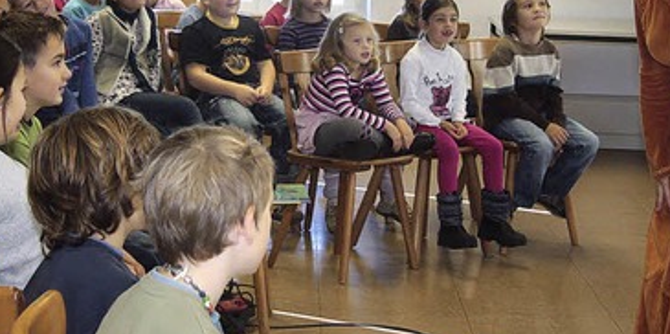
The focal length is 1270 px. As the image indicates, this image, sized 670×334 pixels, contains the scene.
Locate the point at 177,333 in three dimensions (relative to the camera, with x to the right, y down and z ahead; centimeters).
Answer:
(-22, 23, 174)

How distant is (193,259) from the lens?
186 cm

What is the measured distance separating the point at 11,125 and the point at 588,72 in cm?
571

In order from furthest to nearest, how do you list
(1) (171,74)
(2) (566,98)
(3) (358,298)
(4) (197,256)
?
(2) (566,98)
(1) (171,74)
(3) (358,298)
(4) (197,256)

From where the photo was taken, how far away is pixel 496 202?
5114 millimetres

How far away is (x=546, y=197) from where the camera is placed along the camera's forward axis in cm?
543

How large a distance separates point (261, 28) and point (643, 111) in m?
2.54

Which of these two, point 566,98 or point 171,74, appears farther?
point 566,98

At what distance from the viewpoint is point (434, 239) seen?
5.39m

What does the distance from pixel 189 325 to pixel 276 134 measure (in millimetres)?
3749

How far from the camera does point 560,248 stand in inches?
210

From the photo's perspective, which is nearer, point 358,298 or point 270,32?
point 358,298

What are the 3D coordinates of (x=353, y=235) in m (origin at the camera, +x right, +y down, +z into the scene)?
(0.07, 0.27, 5.09)

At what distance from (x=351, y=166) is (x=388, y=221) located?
3.19ft

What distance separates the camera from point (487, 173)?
5133 mm

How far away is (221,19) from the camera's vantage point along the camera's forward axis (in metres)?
5.45

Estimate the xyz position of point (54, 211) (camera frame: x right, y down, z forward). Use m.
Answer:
(-0.47, 0.08, 2.13)

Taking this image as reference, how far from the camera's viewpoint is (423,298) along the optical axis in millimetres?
4544

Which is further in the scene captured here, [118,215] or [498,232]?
[498,232]

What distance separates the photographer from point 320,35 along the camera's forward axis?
573cm

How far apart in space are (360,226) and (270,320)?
0.89 meters

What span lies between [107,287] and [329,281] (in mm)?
2681

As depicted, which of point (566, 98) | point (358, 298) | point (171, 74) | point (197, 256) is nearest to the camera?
point (197, 256)
